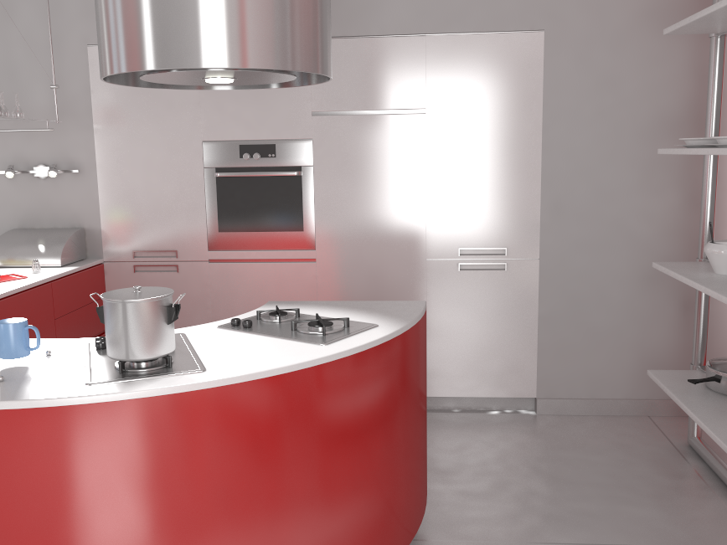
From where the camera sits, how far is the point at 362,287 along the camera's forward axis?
13.3 feet

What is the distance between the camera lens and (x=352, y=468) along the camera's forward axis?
7.25ft

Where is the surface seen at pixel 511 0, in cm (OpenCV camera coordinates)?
(75, -137, 376)

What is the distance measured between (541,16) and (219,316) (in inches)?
91.8

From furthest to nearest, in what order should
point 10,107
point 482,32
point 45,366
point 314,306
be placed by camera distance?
point 10,107, point 482,32, point 314,306, point 45,366

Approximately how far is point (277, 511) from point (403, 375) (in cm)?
63

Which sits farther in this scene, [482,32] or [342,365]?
[482,32]

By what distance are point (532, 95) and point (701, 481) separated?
201 cm

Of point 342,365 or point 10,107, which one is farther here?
point 10,107

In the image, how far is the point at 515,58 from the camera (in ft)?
12.5

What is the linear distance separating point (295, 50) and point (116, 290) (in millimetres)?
797

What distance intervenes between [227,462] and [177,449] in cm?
14

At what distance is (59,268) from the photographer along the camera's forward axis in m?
3.81

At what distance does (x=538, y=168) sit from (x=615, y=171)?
0.39m

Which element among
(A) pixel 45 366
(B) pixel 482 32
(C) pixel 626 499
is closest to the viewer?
(A) pixel 45 366

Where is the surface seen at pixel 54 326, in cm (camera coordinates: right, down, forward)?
(-150, 26, 359)

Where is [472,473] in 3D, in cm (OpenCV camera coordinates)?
(49, 91, 336)

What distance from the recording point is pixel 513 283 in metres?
3.99

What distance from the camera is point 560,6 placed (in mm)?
3749

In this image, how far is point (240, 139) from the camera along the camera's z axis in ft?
13.0

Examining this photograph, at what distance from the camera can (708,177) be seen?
11.1 ft

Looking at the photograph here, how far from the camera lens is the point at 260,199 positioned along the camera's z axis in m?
4.02
